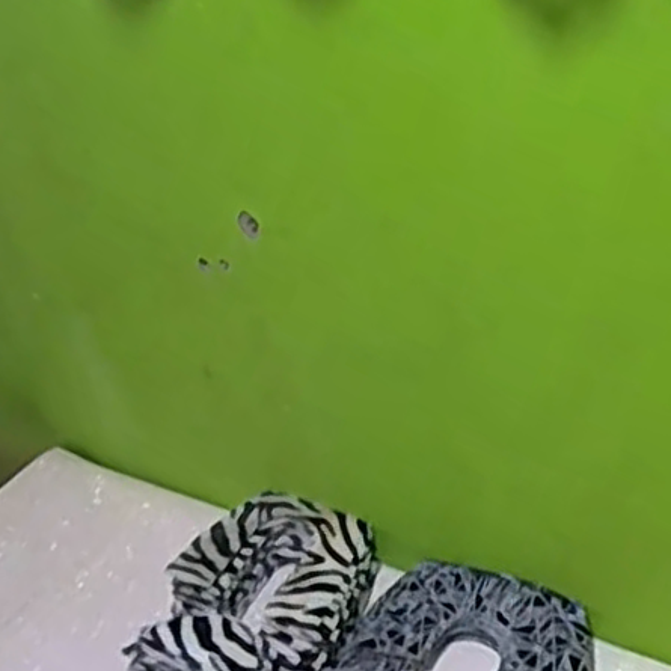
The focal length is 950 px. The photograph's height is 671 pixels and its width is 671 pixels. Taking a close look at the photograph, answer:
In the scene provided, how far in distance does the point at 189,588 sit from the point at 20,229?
1.393 feet

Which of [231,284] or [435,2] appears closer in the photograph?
[435,2]

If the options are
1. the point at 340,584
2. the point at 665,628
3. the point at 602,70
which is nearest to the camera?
the point at 602,70

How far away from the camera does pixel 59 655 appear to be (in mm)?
894

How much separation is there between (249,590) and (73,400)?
0.43 m

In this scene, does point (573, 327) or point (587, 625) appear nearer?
point (573, 327)

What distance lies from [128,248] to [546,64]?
588 mm

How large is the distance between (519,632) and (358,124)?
422 mm

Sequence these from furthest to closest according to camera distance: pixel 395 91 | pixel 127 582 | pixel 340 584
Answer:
pixel 127 582, pixel 340 584, pixel 395 91

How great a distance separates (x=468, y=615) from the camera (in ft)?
2.64

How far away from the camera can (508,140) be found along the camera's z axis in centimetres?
60.2

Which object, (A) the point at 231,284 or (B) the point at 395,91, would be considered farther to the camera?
(A) the point at 231,284

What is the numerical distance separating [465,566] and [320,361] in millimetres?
214

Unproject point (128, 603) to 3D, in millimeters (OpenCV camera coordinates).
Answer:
(-188, 243, 929)

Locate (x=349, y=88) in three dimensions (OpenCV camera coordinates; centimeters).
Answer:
(0.9, -17.0, 63.5)

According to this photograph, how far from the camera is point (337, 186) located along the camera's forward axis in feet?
2.31

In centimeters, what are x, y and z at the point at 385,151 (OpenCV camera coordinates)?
(3.5, -12.9, 65.3)

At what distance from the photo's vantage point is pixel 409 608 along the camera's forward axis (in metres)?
0.82

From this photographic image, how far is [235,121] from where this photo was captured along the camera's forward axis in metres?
0.72

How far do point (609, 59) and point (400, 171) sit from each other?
178mm

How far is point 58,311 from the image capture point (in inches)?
42.64

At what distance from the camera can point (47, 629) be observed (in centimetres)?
92.3

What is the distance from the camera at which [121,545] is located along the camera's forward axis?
1001 mm
